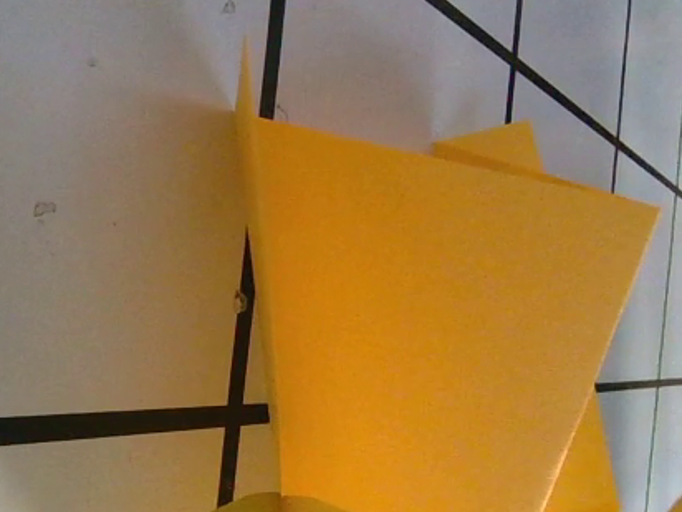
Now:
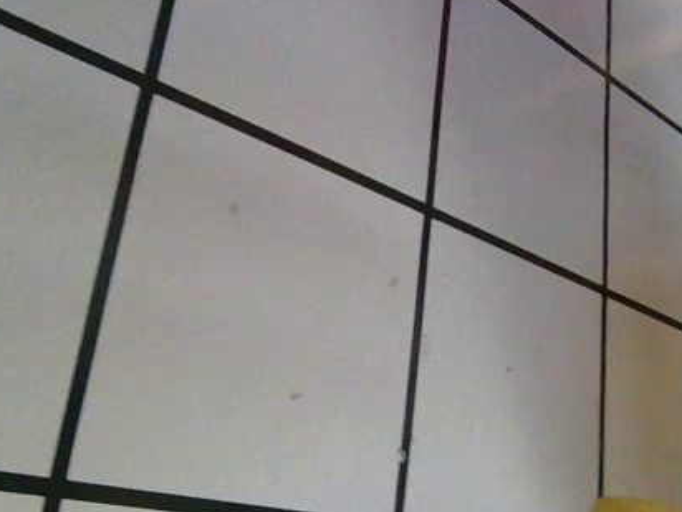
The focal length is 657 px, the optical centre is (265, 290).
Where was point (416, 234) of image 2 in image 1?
out of view
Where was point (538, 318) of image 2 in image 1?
[437, 92]
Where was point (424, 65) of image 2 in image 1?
out of view
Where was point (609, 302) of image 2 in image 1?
[518, 77]
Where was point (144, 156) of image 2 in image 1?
out of view
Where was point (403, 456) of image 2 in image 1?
[243, 302]
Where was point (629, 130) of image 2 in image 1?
out of view
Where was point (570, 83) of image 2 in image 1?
out of view
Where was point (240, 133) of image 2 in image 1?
out of view
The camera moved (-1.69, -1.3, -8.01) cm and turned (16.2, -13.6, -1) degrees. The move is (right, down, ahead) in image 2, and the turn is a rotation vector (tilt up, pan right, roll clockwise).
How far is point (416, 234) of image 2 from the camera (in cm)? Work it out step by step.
Same point in image 1: out of view, so can't triangulate
Depth ≈ 21.0 cm
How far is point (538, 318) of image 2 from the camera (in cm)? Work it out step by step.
Same point in image 1: (437, 92)
Lens distortion: small
Corrected for the turn = (437, 92) rotated by (-16.2, 13.6, 1) degrees = (609, 280)
Disparity in x = 609 - 538 = 71 px
Pixels from centre = 609 - 265 = 344 px
Depth = (focal length * move right - pixels from centre * move ahead) / disparity = (657 * (-1.69) - 344 * (-8.01)) / 71 = (-1110.33 - (-2755.44)) / 71 = 1645.11 / 71 = 23.2 cm
